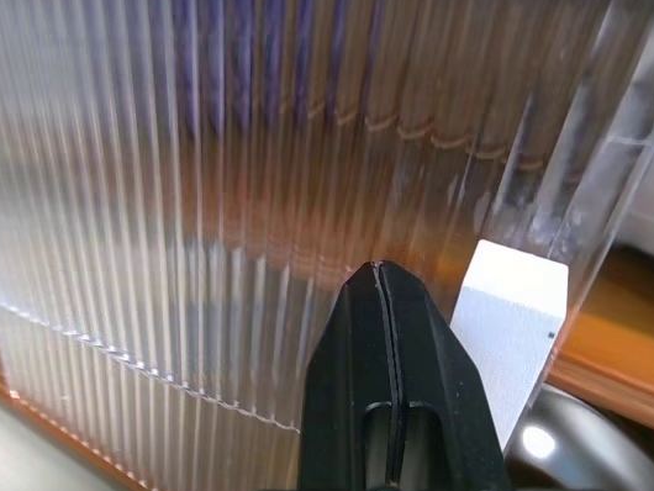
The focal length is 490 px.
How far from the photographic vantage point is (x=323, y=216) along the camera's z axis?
14.1 centimetres

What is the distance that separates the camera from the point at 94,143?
0.569ft

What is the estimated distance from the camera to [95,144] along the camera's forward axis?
0.173m

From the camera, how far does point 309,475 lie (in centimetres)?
6.5

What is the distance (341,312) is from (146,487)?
26.3 centimetres

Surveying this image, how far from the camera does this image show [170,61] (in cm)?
14.8

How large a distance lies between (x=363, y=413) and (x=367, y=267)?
1.58 inches

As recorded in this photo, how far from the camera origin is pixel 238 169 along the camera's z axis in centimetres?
15.2

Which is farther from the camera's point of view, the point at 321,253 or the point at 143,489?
the point at 143,489

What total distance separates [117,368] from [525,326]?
0.199m

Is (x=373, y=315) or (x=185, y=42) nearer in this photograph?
(x=373, y=315)

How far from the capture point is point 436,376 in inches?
2.86

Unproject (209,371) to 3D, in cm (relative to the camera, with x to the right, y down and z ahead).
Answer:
(-4.9, 5.3, 20.3)

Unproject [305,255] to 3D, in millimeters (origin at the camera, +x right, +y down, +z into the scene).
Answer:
(-7, 3, 152)

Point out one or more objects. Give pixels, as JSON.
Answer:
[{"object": "metal bowl", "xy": [592, 450]}, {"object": "ribbed door", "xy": [199, 141]}]

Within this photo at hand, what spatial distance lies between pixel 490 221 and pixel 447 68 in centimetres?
3.6

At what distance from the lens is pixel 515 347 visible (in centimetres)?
9.8

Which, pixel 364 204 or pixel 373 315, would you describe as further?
pixel 364 204
